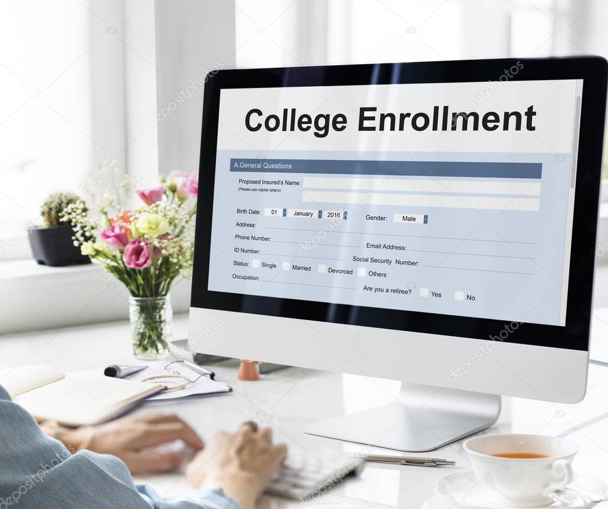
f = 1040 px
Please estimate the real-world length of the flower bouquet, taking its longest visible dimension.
It's 0.28 m long.
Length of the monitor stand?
I'd put the monitor stand at 0.24 m.
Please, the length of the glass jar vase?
0.10 m or so.
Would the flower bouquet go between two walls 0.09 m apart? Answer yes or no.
no
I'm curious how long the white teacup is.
My estimate is 0.10 m.
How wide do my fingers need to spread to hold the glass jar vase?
The glass jar vase: about 0.06 m.
